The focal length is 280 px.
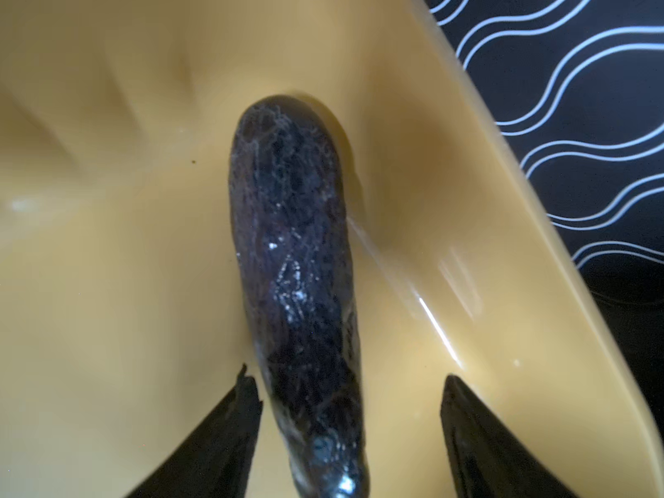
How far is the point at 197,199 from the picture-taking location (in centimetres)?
11.1

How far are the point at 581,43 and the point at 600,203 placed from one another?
94 mm

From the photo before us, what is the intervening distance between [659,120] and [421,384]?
17.5cm

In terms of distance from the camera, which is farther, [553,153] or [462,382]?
[553,153]

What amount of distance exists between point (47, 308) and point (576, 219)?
28.1 cm

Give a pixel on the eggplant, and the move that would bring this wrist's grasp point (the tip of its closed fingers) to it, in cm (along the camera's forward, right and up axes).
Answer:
(291, 259), offset (-1.0, -1.9, 4.3)

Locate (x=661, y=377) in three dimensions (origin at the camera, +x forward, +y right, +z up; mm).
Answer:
(137, 173, -63)

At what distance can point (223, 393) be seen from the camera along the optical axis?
0.366 ft

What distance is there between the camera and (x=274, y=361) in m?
0.090

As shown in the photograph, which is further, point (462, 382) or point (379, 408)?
point (379, 408)

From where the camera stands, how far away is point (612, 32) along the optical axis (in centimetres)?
11.9

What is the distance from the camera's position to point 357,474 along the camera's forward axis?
8.9 cm

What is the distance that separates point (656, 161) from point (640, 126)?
0.021 metres

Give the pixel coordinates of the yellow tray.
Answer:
(89, 301)

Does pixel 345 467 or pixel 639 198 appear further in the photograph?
pixel 639 198

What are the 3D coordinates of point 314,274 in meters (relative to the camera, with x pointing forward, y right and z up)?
(0.088, -0.005, -0.007)

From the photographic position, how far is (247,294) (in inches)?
3.68

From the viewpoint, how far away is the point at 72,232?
0.315 ft

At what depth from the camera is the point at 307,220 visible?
0.088 metres
